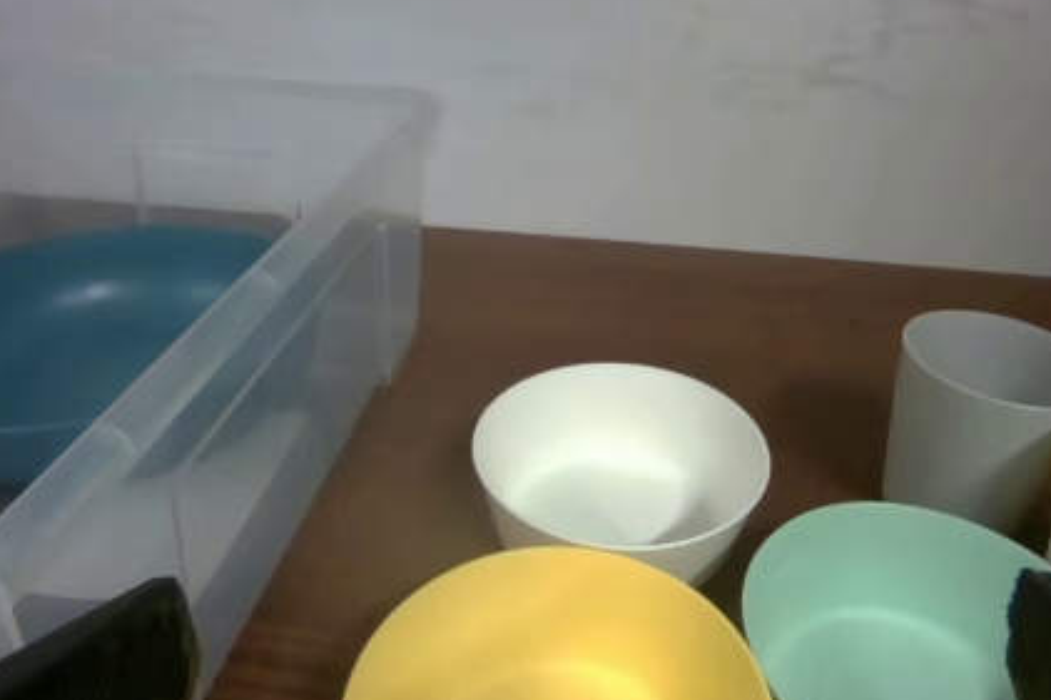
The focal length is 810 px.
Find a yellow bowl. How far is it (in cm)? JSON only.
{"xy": [554, 666], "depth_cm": 27.9}
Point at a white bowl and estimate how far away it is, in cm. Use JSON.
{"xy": [621, 454], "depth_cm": 38.0}
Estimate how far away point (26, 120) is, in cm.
46.2
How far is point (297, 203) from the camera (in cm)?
47.0
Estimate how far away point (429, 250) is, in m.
0.594
